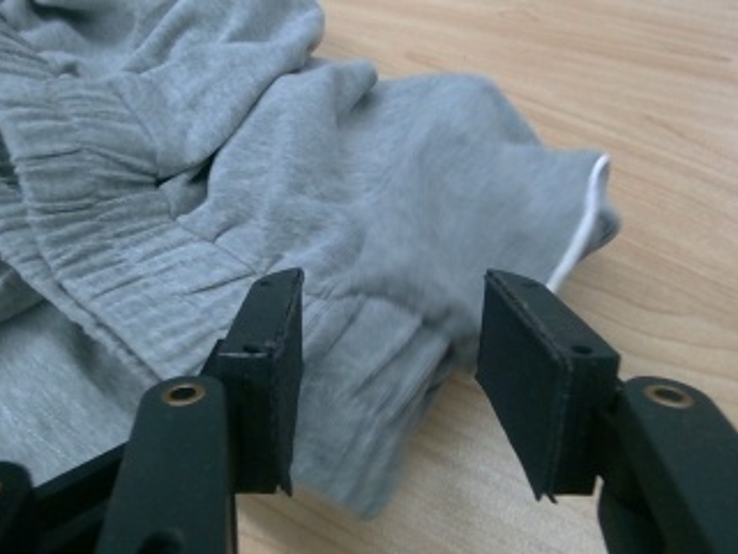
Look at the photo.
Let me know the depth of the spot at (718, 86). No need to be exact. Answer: 23 centimetres
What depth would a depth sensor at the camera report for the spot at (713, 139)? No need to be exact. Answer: 22 centimetres
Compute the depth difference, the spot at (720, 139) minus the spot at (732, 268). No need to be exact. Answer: 3 centimetres
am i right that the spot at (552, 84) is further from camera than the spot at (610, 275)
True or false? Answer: True
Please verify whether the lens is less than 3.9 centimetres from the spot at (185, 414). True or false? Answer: False
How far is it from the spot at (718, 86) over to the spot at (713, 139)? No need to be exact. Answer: 4 centimetres
